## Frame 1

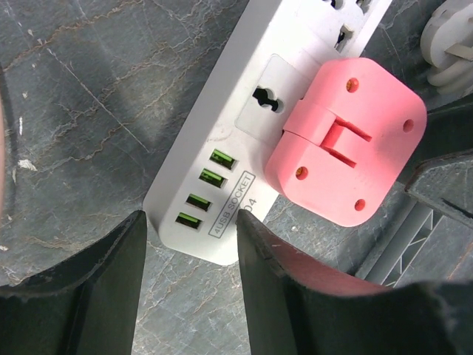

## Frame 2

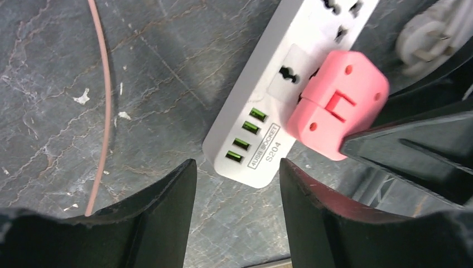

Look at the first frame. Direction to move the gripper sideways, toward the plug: right.
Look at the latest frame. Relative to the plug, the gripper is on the left.
